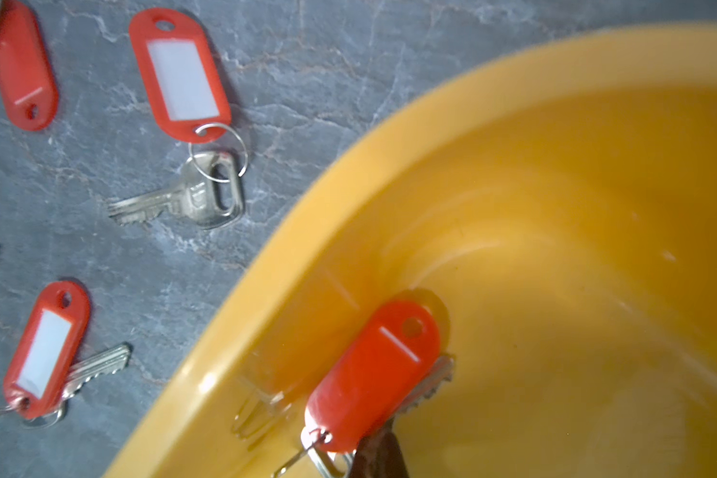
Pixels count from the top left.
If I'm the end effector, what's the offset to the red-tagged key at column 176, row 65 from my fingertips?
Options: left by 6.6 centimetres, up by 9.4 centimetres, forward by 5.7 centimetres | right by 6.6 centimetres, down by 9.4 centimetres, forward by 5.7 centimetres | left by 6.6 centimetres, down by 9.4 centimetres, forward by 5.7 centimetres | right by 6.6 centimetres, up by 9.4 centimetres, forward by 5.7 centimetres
left by 6.6 centimetres, up by 9.4 centimetres, forward by 5.7 centimetres

